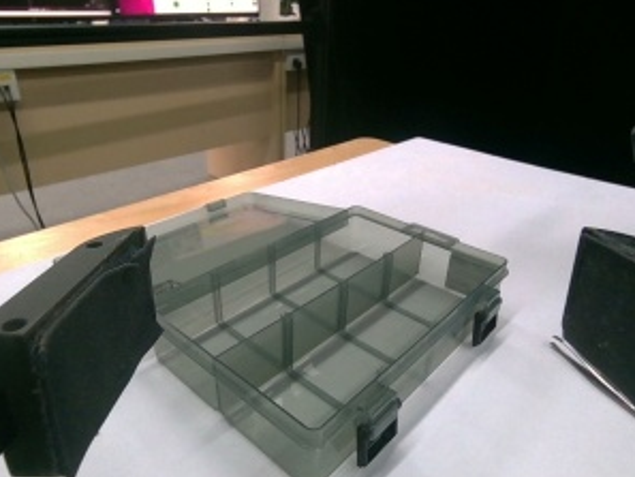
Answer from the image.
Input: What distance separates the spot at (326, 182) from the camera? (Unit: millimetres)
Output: Its depth is about 565 mm.
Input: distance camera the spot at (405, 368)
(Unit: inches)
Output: The spot at (405, 368) sits about 9 in away.
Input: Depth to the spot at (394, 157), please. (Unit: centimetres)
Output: The spot at (394, 157) sits about 66 cm away.
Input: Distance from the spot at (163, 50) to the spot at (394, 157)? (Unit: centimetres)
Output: About 115 cm.
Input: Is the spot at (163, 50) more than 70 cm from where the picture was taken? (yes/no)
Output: yes
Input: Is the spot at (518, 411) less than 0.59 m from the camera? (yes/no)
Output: yes
